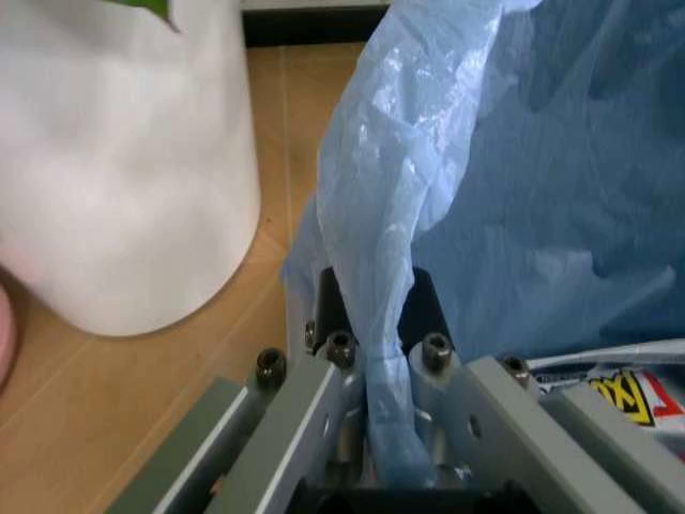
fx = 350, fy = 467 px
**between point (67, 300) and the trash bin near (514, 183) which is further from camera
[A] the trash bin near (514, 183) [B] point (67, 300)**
[B]

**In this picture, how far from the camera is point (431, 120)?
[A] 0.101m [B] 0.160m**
[A]

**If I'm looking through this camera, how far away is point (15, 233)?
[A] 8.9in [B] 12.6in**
[B]

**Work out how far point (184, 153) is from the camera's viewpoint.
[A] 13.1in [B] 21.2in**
[A]

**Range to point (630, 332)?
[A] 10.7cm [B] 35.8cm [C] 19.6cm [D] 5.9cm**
[C]

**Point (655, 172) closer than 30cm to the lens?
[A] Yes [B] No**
[A]

